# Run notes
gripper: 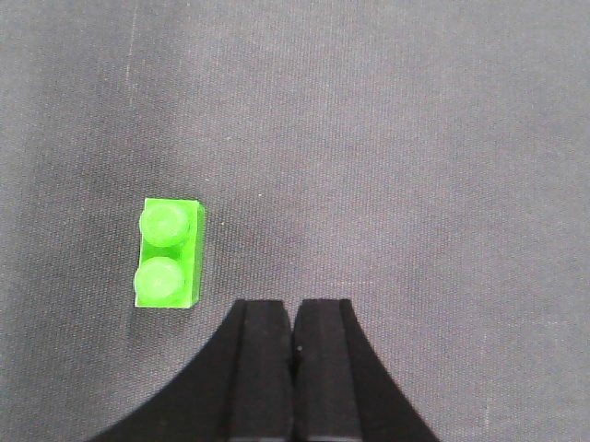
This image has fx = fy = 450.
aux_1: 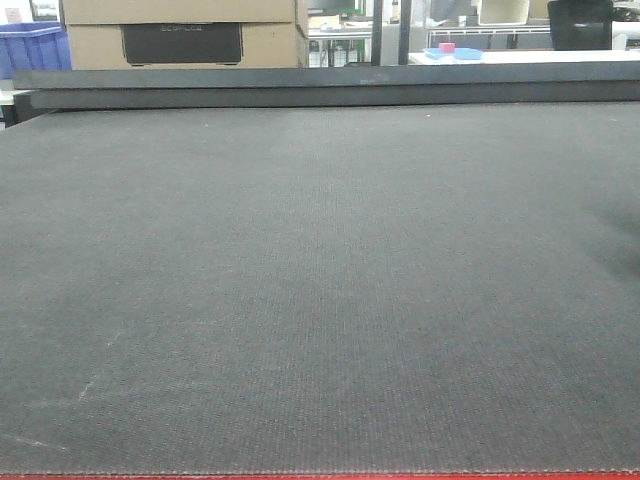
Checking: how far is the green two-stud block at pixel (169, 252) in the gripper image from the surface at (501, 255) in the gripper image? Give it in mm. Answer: About 215 mm.
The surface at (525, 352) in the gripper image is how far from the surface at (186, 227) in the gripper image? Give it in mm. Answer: About 230 mm.
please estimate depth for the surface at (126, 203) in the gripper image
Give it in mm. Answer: About 290 mm.
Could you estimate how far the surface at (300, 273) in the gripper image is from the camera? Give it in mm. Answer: About 291 mm.
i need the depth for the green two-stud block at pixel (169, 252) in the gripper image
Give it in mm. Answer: About 251 mm.
